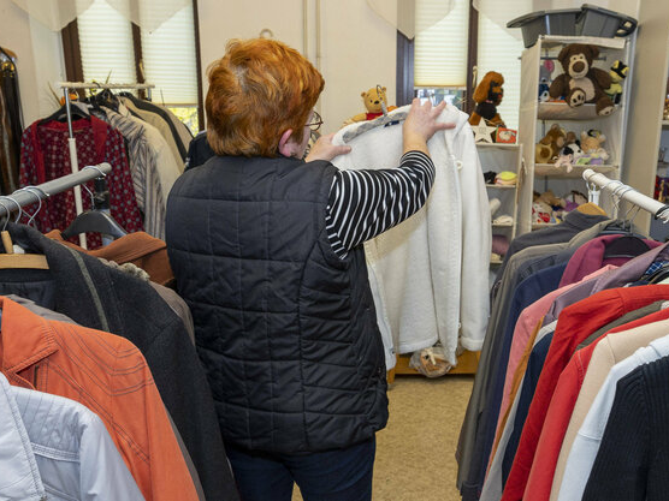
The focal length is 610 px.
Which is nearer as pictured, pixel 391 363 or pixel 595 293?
pixel 595 293

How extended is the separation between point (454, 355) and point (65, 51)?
10.9 ft

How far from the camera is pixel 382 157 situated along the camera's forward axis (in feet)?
6.50

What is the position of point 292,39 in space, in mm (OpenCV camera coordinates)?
(-264, -1343, 3838)

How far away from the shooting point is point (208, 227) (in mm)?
1204

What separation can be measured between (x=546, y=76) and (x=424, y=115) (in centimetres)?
231

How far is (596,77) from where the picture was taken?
3223 mm

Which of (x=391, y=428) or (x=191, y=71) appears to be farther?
(x=191, y=71)

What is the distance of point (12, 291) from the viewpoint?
1.09 m

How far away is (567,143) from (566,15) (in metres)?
0.71

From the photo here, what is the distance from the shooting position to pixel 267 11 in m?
3.80

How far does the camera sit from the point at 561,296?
1217 mm

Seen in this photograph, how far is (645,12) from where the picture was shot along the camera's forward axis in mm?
3454

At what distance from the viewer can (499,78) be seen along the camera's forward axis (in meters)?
3.44

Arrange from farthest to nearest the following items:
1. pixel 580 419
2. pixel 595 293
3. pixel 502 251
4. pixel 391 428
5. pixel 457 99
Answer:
pixel 457 99 > pixel 502 251 > pixel 391 428 > pixel 595 293 > pixel 580 419

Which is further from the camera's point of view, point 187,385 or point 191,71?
point 191,71

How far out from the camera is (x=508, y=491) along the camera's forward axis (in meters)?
1.13

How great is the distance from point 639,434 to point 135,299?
2.68ft

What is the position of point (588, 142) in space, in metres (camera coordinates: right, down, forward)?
(1.43, -0.61, 3.42)

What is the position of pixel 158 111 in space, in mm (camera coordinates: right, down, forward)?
(-930, -736, 3185)

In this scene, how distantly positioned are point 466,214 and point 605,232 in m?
0.72

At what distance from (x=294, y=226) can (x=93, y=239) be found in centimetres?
179

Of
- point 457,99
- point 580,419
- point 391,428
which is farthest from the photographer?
point 457,99
